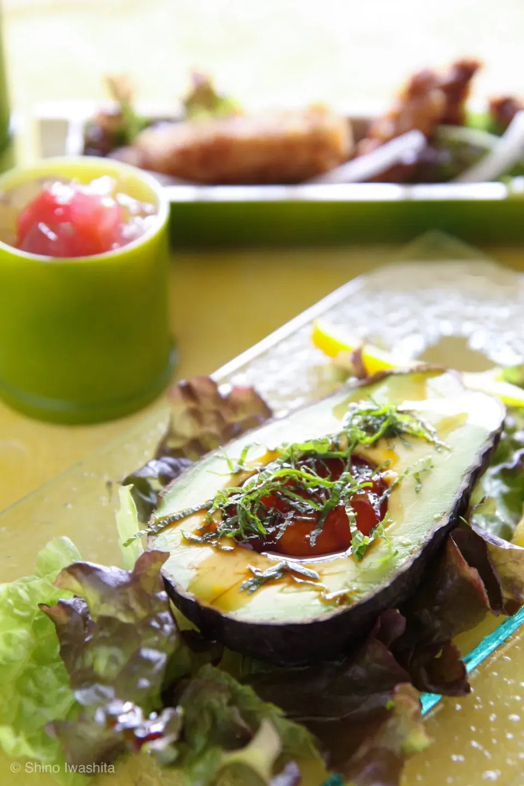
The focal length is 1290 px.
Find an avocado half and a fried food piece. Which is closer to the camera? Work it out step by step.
Avocado half: pixel (367, 579), depth: about 31.0 cm
Fried food piece: pixel (249, 148), depth: about 48.5 cm
Comparison: 31.0 < 48.5
Answer: avocado half
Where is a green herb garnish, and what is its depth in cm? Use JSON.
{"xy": [307, 482], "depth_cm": 33.3}
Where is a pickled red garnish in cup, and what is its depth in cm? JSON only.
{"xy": [80, 219], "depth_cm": 38.5}
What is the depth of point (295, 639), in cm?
30.3
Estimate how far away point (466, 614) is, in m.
0.32
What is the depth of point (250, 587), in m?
0.31
